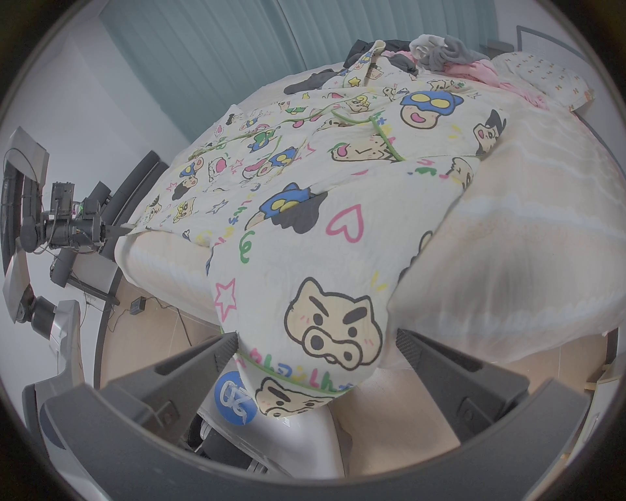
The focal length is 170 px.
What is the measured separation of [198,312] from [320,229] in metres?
0.196

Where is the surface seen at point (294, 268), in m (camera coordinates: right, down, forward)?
(-0.010, 0.010, 0.092)

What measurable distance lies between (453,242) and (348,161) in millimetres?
90

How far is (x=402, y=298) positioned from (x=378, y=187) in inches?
2.55

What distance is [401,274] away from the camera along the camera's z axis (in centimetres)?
8.1

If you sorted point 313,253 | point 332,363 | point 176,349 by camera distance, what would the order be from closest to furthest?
point 332,363 < point 313,253 < point 176,349

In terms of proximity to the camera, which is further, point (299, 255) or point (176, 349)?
point (176, 349)

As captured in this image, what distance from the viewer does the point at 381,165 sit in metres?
0.102

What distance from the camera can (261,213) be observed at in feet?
0.400

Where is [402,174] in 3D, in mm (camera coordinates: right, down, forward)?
(56, -47, 92)

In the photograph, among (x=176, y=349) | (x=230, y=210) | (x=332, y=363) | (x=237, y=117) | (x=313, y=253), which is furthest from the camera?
(x=176, y=349)

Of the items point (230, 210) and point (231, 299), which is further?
point (230, 210)

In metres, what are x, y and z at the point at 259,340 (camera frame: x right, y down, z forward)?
(-0.029, 0.048, 0.083)

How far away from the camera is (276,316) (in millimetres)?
84

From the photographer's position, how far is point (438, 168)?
85 millimetres

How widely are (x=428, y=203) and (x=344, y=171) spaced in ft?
0.195

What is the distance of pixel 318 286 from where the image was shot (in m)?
0.083

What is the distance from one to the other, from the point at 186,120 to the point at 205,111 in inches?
12.55

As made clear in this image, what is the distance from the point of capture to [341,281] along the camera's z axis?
83 mm

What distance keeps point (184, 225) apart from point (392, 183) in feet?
0.699

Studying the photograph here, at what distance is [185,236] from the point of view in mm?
158

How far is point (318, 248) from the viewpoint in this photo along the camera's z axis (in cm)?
9.4
